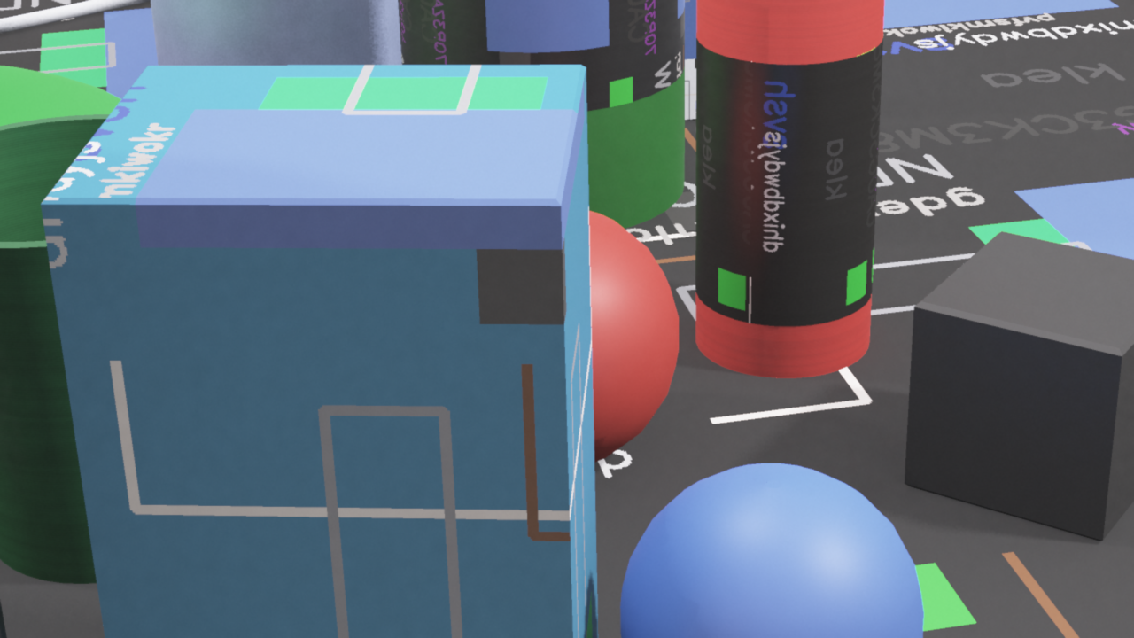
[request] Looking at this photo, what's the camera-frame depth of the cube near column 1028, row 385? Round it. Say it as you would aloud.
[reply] forty-five centimetres
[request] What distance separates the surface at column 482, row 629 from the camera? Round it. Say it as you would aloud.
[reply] thirty-five centimetres
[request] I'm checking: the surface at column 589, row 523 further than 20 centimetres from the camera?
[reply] yep
